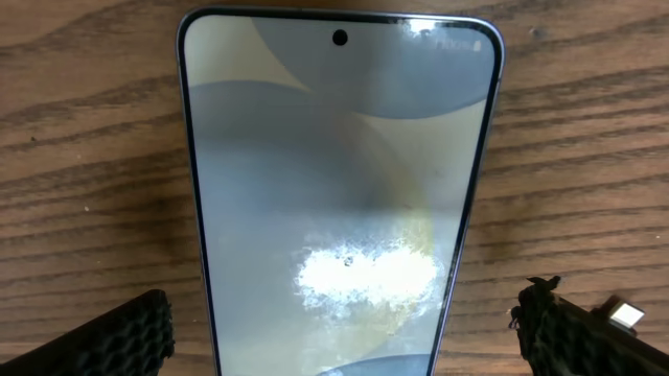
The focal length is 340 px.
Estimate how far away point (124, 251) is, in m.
0.108
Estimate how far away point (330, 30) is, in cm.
7.5
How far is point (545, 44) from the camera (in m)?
0.084
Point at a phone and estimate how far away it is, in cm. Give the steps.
Location: (340, 179)
Endpoints: (194, 191), (475, 191)
Size in pixels = 475 − 194 = 281 px
Actual size ≈ 7.6 cm
Depth = focal length × actual size / size in pixels = 340 × 7.6 / 281 = 9.2 cm
